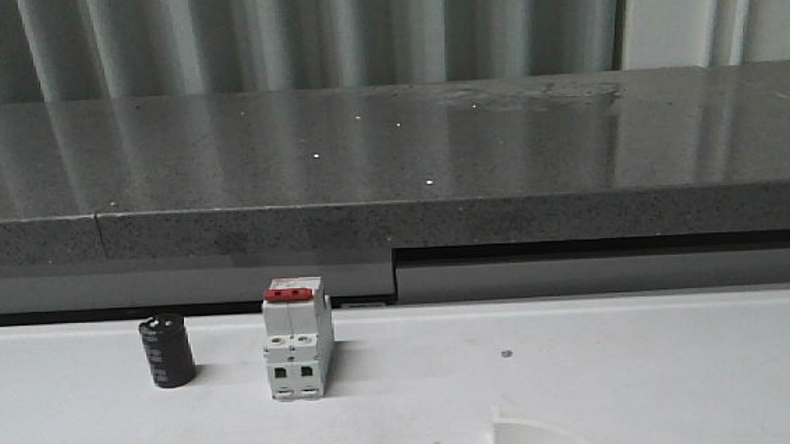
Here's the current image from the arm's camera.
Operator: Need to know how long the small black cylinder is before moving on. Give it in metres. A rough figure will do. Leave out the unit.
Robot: 0.05
